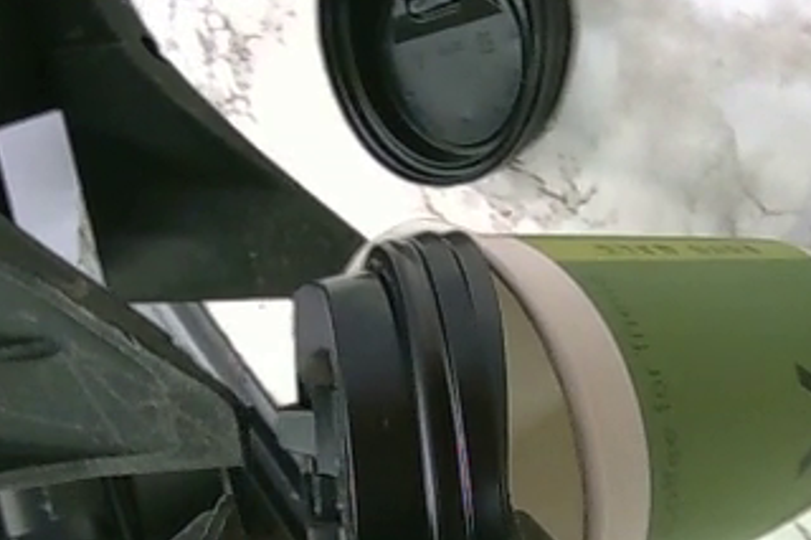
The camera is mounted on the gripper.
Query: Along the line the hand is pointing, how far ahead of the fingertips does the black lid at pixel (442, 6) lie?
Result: 8.4 in
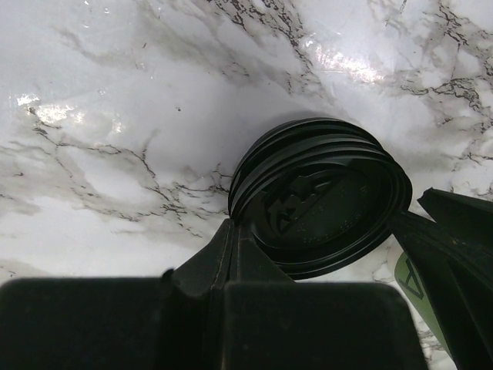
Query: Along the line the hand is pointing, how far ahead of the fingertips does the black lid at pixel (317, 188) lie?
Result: 0.7 in
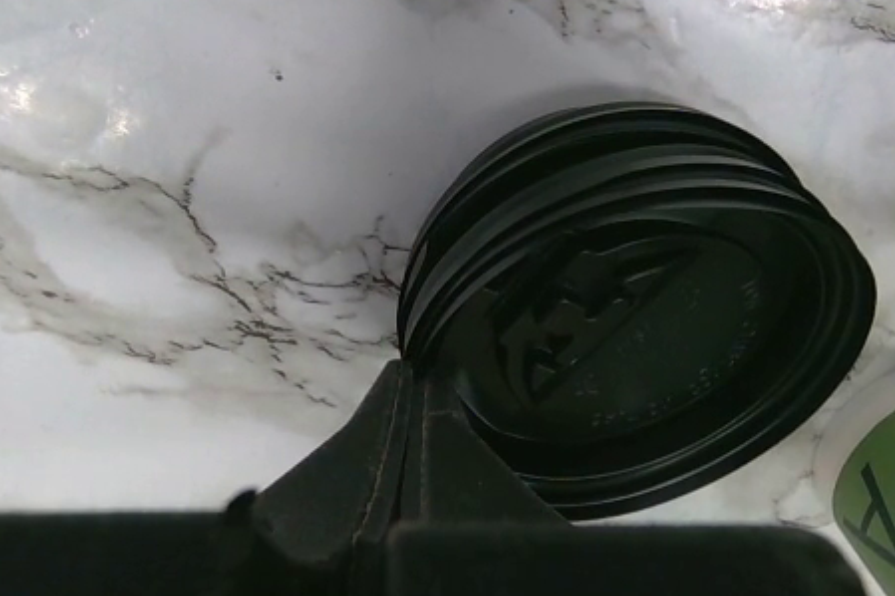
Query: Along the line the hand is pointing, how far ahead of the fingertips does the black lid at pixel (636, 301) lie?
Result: 0.6 in
